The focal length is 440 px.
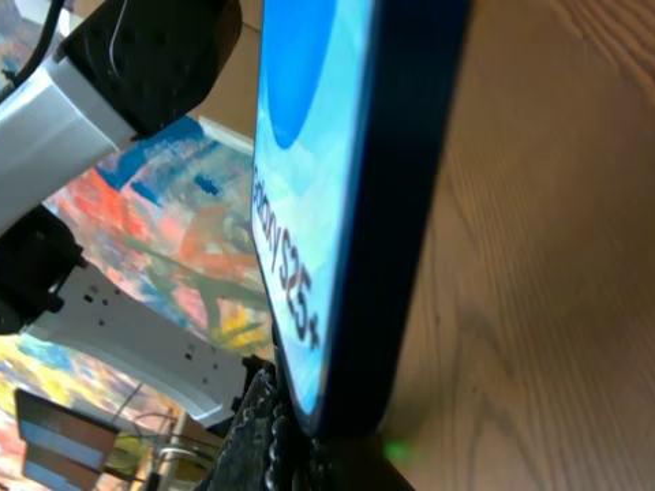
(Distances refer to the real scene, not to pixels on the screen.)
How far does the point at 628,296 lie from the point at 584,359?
0.160ft

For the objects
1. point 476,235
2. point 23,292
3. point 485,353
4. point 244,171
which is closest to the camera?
point 23,292

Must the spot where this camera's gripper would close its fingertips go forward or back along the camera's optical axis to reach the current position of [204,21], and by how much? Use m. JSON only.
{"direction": "forward", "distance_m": 0.091}

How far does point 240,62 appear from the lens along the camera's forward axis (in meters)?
0.79

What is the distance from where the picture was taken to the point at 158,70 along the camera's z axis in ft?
0.62

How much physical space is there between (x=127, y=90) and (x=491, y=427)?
0.34 metres

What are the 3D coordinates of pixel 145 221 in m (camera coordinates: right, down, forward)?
(-0.453, -0.059, 1.061)

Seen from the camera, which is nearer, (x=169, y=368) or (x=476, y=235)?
(x=169, y=368)

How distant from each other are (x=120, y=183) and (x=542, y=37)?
86.5 centimetres

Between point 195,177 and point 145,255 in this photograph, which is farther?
point 145,255

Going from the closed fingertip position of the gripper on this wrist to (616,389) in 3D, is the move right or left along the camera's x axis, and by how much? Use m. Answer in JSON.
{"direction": "right", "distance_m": 0.182}

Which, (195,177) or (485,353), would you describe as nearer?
(485,353)

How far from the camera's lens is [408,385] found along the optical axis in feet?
1.56

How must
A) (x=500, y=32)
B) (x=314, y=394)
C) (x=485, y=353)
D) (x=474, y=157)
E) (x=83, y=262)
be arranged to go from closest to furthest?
(x=314, y=394)
(x=83, y=262)
(x=485, y=353)
(x=474, y=157)
(x=500, y=32)

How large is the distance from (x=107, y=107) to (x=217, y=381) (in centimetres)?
29.4

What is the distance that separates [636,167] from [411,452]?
303 millimetres

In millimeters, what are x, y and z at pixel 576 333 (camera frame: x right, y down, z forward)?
(170, 61, 322)

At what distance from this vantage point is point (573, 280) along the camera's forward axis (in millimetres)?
342

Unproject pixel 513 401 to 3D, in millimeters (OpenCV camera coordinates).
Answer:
(138, 117, 346)

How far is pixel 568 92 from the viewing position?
0.43m

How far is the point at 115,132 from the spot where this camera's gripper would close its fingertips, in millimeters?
178

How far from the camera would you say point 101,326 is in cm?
36.1

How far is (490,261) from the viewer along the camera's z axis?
0.44 meters

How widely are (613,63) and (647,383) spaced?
27.3 cm

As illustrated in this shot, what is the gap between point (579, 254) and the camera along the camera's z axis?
0.35 metres

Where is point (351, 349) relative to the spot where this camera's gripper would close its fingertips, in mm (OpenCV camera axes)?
(12, -24, -51)

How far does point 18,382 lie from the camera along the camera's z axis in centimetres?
174.8
